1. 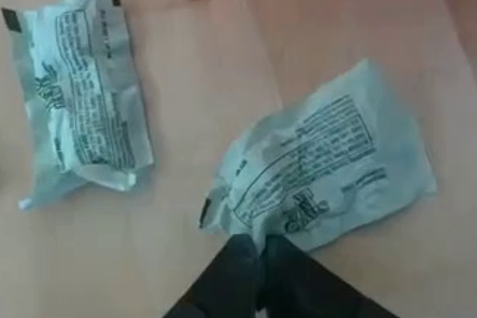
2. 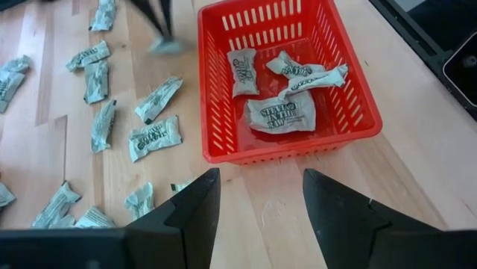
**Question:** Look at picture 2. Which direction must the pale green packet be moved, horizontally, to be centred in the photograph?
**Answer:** Right.

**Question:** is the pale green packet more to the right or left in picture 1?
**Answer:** Right.

